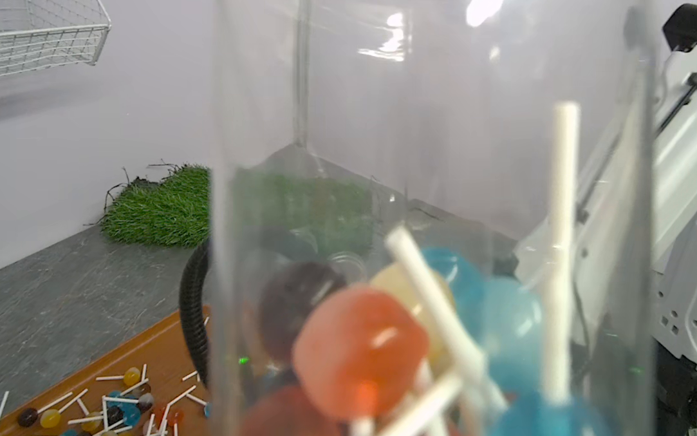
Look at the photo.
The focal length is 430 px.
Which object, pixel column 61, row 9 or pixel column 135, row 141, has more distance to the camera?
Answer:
Pixel column 135, row 141, I'd say.
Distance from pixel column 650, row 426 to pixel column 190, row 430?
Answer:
Roughly 8.5cm.
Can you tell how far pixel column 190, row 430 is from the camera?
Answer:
I'd estimate 9.2cm.
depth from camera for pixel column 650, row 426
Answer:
Roughly 8.0cm from the viewpoint.
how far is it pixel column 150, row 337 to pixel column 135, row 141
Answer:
Roughly 33.1cm.
